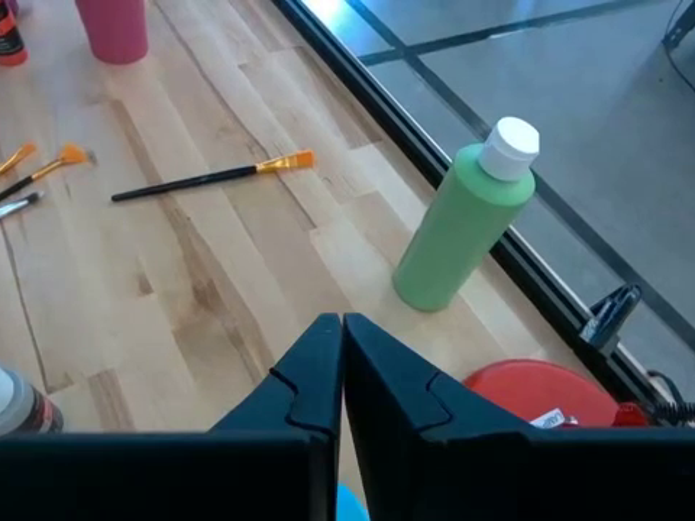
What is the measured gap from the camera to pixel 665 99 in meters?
2.234

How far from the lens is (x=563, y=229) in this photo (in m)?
1.659

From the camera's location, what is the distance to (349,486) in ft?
0.984

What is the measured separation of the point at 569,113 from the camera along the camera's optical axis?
205.1 cm

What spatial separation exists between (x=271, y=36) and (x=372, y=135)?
190 millimetres

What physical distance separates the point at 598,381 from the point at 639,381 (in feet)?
0.085

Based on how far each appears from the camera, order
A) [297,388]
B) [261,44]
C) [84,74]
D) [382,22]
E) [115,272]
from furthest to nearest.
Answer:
[382,22], [261,44], [84,74], [115,272], [297,388]

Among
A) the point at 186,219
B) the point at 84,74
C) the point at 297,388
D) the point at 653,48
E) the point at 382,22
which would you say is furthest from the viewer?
the point at 653,48

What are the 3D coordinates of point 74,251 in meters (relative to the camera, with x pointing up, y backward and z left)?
(0.007, -0.350, 0.213)

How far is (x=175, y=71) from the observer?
485mm

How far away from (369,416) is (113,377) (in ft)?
0.915

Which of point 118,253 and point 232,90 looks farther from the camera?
point 232,90

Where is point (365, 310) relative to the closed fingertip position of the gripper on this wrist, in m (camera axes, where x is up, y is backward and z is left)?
(-0.021, -0.263, -0.012)

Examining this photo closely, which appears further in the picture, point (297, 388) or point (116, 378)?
point (116, 378)

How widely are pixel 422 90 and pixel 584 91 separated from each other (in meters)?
0.769

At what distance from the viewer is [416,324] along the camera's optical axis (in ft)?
1.227

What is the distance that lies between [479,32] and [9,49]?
2263mm

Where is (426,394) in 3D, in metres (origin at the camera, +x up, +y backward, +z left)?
(-0.019, -0.070, -0.011)

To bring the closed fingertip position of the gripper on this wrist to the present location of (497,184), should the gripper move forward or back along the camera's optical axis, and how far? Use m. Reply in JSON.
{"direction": "forward", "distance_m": 0.165}

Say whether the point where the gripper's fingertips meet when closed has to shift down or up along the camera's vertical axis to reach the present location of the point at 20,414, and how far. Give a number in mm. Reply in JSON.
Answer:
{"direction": "down", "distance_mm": 59}

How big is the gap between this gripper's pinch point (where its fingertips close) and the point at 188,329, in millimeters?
256

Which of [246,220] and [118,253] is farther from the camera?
[246,220]

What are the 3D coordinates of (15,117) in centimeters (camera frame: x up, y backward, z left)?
(13.3, -41.0, 30.9)

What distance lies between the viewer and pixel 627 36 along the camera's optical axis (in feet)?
8.190

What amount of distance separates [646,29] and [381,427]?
3.186 meters

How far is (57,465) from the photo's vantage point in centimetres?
3.2

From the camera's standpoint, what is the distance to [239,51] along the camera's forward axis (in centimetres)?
52.2
